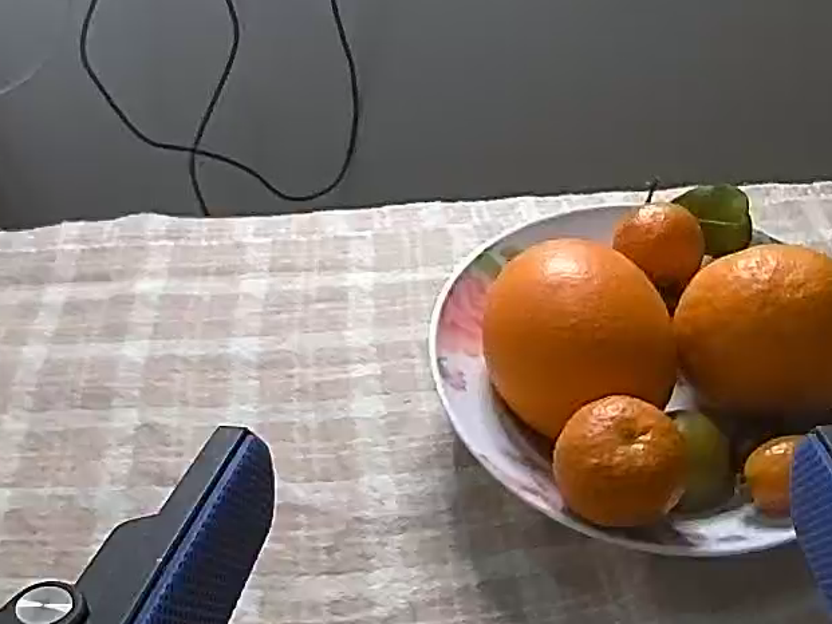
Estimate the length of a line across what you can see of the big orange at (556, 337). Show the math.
Actual size ≈ 6.2 cm
Edges: (486, 359), (664, 304)
Apparent size = √((664 - 486)² + (359 - 304)²) = 186 px
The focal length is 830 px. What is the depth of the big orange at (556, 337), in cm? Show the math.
Distance = focal length × actual size / apparent size = 830 × 6.2 / 186 = 27.7 cm
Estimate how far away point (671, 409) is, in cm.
28.9
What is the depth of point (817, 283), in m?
0.259
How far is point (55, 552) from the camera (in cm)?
23.3
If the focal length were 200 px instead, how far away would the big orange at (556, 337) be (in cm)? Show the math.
Distance = focal length × actual size / apparent size = 200 × 6.2 / 186 = 6.7 cm
